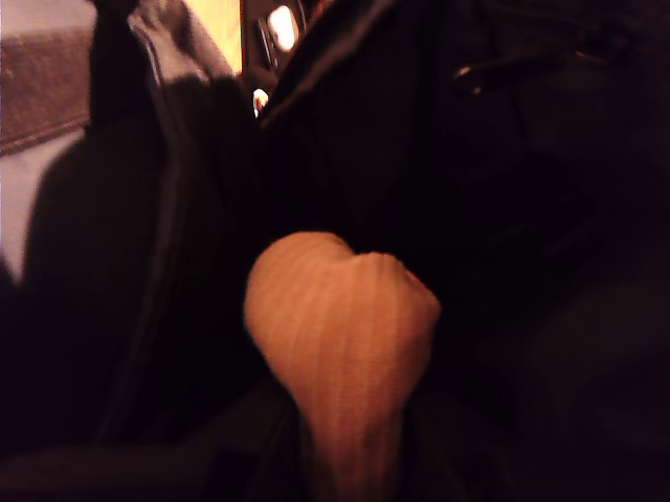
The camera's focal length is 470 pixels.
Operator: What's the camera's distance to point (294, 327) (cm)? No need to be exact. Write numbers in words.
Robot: ten centimetres
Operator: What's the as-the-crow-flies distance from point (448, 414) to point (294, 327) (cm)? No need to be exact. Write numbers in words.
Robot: three centimetres
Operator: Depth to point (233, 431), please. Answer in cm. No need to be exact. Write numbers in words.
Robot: eight centimetres
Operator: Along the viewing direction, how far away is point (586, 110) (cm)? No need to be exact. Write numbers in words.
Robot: fifteen centimetres
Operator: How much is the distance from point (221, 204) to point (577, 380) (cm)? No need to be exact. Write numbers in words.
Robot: fourteen centimetres
